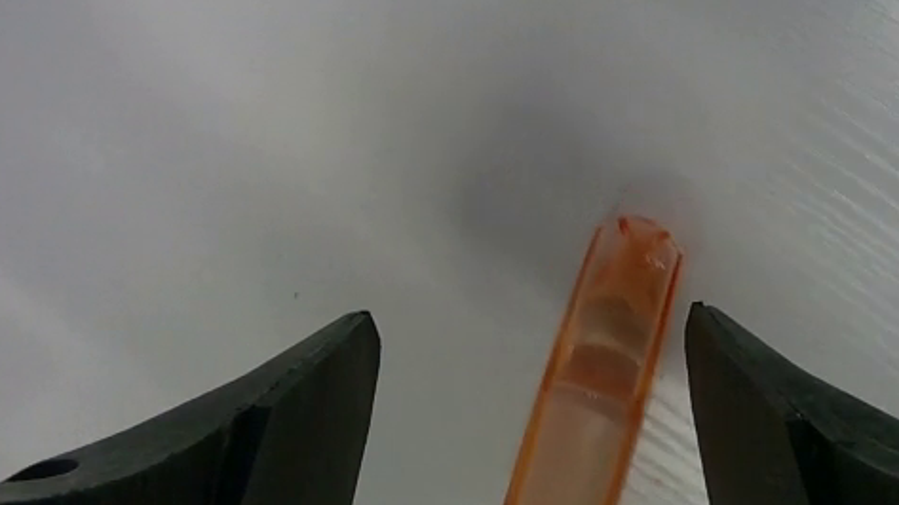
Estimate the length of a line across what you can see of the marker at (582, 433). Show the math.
Actual span ≈ 2.6 cm
Edge pixels: (530, 418), (633, 449)
Apparent span = √((633 − 530)² + (449 − 418)²) = 108 px
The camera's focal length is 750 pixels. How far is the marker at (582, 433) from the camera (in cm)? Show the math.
Depth = focal length × actual span ÷ apparent span = 750 × 2.6 ÷ 108 = 18.1 cm
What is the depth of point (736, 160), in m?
0.162
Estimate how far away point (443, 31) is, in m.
0.174
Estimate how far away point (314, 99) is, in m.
0.186
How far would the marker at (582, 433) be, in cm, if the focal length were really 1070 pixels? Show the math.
Depth = focal length × actual span ÷ apparent span = 1070 × 2.6 ÷ 108 = 25.8 cm
